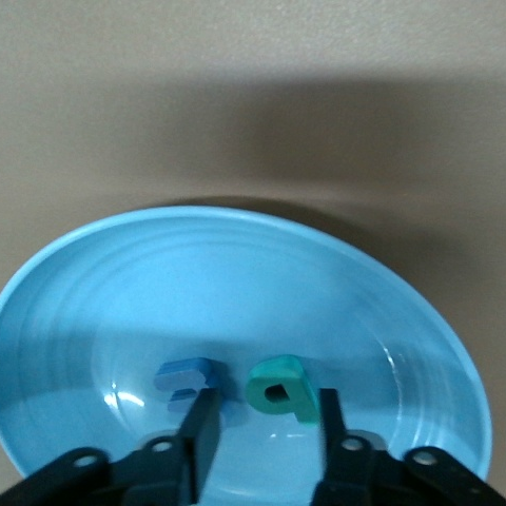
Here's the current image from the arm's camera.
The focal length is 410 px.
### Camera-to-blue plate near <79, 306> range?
Estimated at 15.0 cm.

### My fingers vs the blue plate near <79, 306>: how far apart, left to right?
Roughly 6.9 cm to the left.

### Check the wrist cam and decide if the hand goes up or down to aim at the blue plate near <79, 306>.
Up from the camera's view.

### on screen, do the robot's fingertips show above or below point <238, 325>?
The robot's fingertips appear below point <238, 325> in the picture.

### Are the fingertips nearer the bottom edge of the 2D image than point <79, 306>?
Yes.

